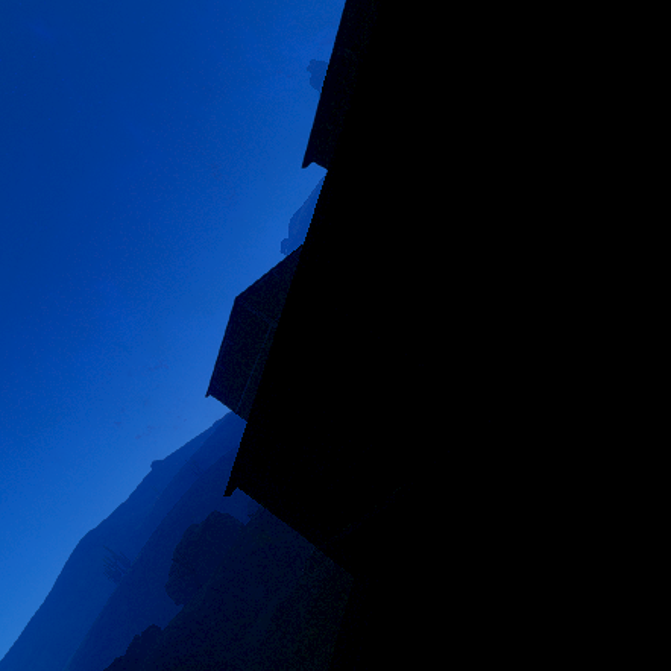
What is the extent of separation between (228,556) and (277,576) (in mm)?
7311

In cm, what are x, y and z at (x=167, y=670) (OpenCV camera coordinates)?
(-1103, 2177, 2917)

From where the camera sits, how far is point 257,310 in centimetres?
2343

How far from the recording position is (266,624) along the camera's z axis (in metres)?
32.2

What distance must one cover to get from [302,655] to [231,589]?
23980 mm

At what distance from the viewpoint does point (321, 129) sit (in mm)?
13511

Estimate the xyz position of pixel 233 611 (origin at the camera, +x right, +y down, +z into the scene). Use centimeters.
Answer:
(-855, 2247, 3746)

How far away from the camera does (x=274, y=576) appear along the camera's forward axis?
3803 cm

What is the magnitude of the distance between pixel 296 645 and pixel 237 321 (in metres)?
15.2

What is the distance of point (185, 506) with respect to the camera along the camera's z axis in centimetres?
7392

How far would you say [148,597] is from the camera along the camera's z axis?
67000 millimetres

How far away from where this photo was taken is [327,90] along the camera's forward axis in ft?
41.7

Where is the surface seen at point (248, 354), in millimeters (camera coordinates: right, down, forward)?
(-4811, 1062, 25275)

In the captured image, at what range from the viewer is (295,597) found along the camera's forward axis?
93.0 feet

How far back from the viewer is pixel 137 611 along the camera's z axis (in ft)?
220
